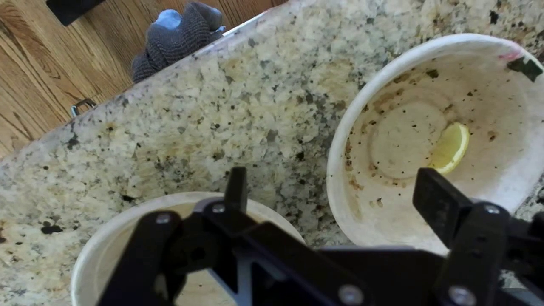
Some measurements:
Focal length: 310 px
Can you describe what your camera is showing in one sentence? Two pale bowls sit on a speckled stone countertop, one holding a yellow lemon wedge, with my black gripper in front and a wooden floor beyond the edge.
Distance of the lemon wedge at (x=451, y=149) from the lens (inches)? No need to be exact. Answer in a sentence. The distance from the camera to the lemon wedge at (x=451, y=149) is 12 inches.
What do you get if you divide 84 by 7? It's 12
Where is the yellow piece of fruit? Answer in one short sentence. It is inside the bowl on the right.
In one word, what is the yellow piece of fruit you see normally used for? Eating
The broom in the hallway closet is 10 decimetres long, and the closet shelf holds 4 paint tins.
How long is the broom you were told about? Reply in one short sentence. The broom is 10 decimetres long.
